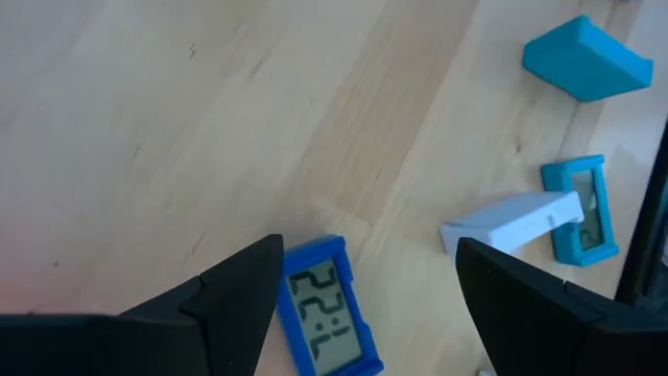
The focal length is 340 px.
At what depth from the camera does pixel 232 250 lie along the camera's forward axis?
0.458 ft

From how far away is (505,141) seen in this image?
197 millimetres

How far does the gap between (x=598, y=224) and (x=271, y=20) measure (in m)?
0.22

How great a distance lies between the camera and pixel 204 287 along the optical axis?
0.228 ft

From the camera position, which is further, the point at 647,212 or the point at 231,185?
the point at 647,212

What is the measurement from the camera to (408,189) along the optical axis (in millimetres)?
172

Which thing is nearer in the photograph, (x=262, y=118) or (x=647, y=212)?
(x=262, y=118)

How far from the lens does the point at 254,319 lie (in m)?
0.08

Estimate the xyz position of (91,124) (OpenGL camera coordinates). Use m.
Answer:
(-0.091, 0.025, -0.124)

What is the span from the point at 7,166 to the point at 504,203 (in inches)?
8.72

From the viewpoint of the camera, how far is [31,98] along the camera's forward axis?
0.12 meters

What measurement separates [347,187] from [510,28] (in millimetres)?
146

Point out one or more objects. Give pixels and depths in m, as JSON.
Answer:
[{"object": "white block", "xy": [511, 221], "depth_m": 0.162}, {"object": "small blue clock", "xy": [325, 318], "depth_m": 0.145}]

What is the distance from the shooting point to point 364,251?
16.1 centimetres

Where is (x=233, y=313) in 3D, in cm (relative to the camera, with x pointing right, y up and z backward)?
(-2.2, -2.6, -7.0)

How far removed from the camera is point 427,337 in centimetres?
17.2

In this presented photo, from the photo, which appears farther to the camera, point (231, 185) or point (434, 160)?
point (434, 160)

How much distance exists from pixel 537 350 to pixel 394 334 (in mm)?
104
